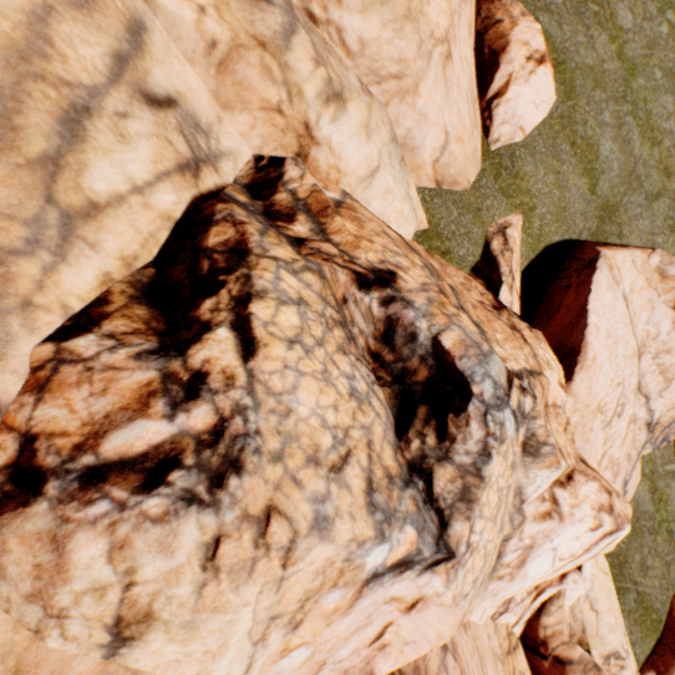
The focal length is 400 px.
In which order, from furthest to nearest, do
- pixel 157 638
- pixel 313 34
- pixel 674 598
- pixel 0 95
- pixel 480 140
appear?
pixel 674 598, pixel 480 140, pixel 313 34, pixel 0 95, pixel 157 638

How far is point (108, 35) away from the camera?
4.18 metres

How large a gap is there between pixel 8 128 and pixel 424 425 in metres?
4.52

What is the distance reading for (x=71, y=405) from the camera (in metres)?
2.94

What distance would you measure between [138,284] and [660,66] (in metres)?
16.8

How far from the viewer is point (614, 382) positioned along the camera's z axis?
9938 millimetres

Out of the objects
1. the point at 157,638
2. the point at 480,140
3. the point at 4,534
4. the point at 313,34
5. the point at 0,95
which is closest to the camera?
the point at 4,534

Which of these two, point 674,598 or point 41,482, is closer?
point 41,482

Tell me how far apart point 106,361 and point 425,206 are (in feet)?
23.8

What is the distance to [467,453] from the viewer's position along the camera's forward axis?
4212 mm

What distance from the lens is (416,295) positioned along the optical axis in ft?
15.3

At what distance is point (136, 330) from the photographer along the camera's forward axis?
3.37 m

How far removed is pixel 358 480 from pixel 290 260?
223 centimetres

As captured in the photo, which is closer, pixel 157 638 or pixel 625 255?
pixel 157 638

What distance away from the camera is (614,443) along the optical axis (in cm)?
1100

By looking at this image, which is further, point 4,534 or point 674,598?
point 674,598

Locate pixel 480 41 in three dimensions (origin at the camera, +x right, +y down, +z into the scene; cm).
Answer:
(344, -710, 1011)

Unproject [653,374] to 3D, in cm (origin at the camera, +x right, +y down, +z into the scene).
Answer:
(911, 110, 1155)

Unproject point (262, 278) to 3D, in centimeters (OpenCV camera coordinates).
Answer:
(-72, -55, 385)

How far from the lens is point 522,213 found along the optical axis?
973 centimetres

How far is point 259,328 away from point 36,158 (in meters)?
2.31

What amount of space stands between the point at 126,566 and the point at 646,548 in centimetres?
1509

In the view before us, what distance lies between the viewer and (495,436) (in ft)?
14.4
